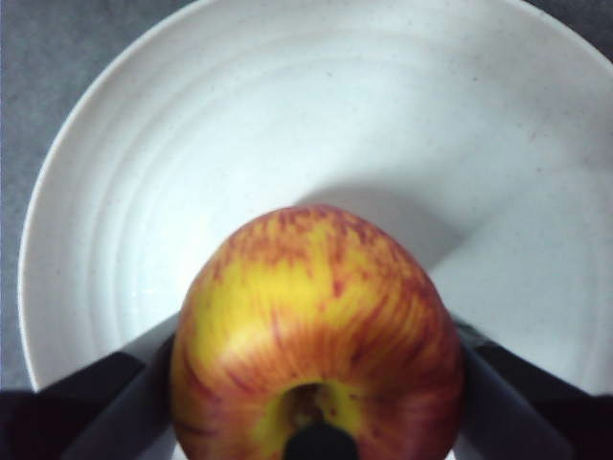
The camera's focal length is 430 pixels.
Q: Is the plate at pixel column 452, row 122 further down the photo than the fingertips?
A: No.
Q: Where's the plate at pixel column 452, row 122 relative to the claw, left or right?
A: Pretty sure it's right.
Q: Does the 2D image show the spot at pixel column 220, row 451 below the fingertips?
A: Yes.
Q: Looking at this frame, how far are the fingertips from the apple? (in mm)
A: Roughly 57 millimetres.
